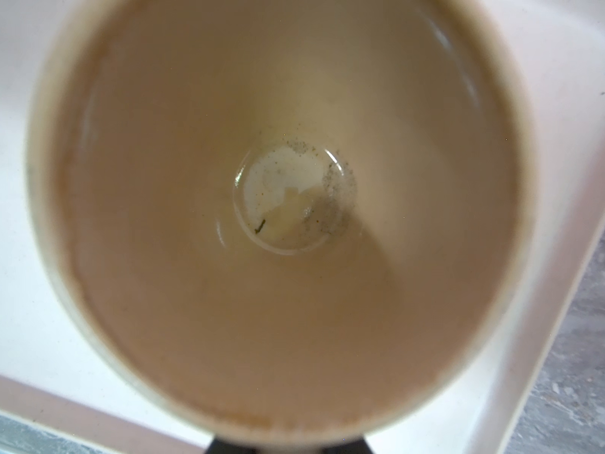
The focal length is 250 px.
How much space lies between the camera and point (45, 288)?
129 millimetres

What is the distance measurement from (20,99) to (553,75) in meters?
0.262

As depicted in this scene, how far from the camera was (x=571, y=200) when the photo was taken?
0.135 m

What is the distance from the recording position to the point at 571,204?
0.441ft

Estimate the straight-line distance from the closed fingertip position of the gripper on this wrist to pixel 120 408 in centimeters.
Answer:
11.4

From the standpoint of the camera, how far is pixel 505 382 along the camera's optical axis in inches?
5.56

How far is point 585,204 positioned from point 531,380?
0.085 meters

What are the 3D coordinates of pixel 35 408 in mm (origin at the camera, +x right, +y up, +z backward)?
(-142, -90, -129)

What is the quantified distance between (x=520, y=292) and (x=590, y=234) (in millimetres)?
41

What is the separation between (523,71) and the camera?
0.128 meters

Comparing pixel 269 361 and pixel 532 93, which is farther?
pixel 532 93

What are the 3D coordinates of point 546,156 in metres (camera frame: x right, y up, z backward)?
(0.120, 0.033, -0.132)

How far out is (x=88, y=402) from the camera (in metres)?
0.137

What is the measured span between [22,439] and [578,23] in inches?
14.07

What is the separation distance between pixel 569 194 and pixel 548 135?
3.0 centimetres

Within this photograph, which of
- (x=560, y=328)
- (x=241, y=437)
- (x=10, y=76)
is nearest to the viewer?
(x=241, y=437)

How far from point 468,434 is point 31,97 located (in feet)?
0.924

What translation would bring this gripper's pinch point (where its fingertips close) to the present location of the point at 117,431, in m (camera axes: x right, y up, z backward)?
(-0.094, -0.056, -0.040)

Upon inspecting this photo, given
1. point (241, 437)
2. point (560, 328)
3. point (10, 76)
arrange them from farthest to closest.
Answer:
point (560, 328), point (10, 76), point (241, 437)

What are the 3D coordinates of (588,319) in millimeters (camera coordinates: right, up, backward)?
(152, -46, -146)

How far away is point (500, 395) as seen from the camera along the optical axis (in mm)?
142

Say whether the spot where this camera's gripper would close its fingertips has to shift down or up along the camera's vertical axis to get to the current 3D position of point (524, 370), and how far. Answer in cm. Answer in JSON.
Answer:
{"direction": "down", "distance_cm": 1.9}

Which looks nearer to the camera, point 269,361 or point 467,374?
point 269,361

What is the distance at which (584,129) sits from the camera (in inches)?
5.18

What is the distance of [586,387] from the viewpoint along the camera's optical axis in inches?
5.94

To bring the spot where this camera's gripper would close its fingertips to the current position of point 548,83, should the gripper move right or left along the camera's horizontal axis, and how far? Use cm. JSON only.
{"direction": "right", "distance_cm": 12.5}

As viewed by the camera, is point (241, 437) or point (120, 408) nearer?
point (241, 437)
